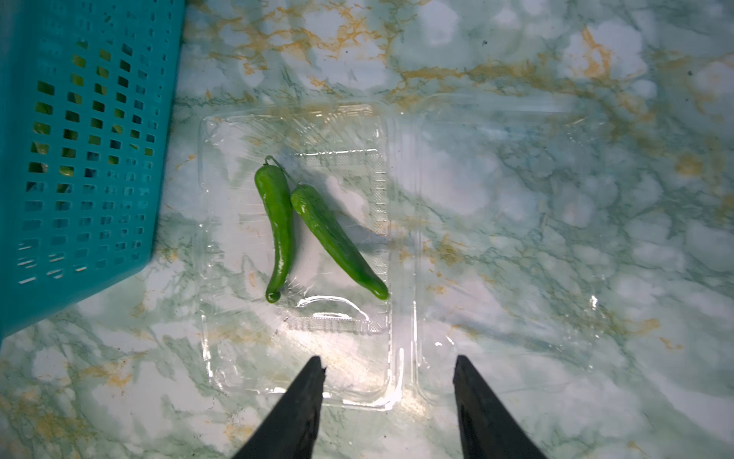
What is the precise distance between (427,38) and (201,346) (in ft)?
0.99

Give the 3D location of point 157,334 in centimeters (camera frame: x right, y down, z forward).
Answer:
(-20.3, 9.3, 23.3)

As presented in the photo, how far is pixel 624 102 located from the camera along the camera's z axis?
0.17m

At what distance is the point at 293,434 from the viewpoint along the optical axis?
68 millimetres

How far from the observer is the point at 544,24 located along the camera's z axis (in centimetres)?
18.1

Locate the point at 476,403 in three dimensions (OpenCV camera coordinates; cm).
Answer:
(2.7, 4.7, 7.2)

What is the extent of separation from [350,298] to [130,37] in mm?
240

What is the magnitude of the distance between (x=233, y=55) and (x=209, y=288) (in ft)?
0.61

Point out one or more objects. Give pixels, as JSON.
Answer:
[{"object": "opened clear container", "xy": [348, 356]}]

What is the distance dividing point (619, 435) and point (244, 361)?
0.937 ft

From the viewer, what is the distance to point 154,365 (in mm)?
234

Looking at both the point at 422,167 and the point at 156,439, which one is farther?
the point at 156,439

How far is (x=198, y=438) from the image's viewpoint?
22.9 cm

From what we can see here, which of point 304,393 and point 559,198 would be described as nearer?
point 304,393

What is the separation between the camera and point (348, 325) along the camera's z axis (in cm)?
20.3

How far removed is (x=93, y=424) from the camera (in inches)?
9.83

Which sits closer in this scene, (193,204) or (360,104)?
(360,104)

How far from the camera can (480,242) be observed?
0.19m
